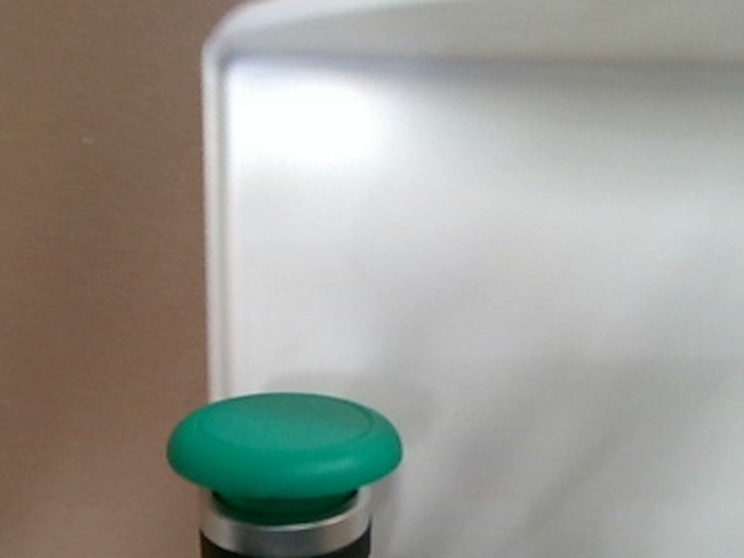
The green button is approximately 0.04 meters in width.
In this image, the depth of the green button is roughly 0.12 meters.
